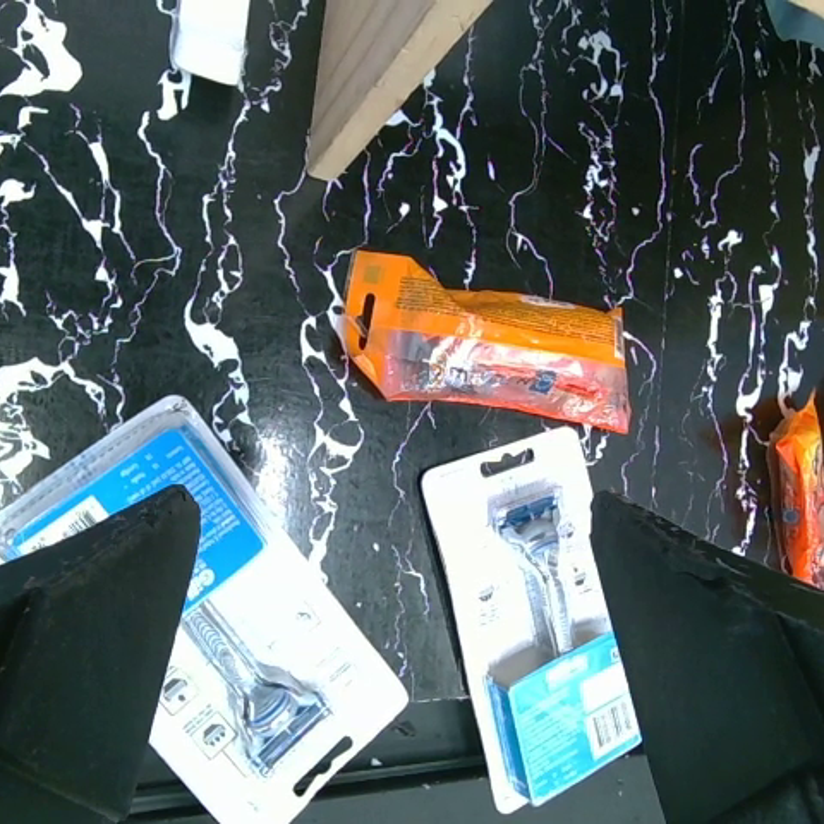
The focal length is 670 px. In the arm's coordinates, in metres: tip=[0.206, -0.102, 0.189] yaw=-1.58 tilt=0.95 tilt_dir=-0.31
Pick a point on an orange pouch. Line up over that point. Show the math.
Orange pouch: at (536, 356)
Where the gripper would land: (251, 466)
Gap right in the image ≈ 0.138 m
Gap up in the image ≈ 0.057 m
Image right, in the arm's axes = (cos(yaw), sin(yaw)) = (cos(-1.58), sin(-1.58)) = (-0.009, -1.000)
Image up, in the arm's axes = (-sin(yaw), cos(yaw)) = (1.000, -0.009)
Move = gap right × image right + gap up × image up = 0.138 × (-0.009, -1.000) + 0.057 × (1.000, -0.009) = (0.056, -0.139) m
New position = tip + move = (0.206, -0.102) + (0.056, -0.139) = (0.262, -0.241) m
Length of the move = √(0.056² + (-0.139)²) = 0.150 m
Lined up to begin with (within 0.02 m)? 0.150 ≥ 0.02, so no
